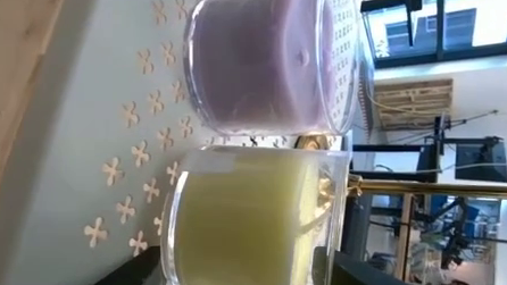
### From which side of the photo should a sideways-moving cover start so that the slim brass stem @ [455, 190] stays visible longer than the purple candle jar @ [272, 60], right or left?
left

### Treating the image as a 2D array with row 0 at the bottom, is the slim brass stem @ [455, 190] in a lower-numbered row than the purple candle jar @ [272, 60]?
yes

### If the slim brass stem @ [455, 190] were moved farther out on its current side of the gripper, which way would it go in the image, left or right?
right

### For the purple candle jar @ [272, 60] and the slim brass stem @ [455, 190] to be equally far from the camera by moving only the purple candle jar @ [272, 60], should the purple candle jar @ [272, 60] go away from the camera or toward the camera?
away from the camera

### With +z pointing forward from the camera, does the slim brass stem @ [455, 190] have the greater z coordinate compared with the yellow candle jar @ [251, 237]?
yes

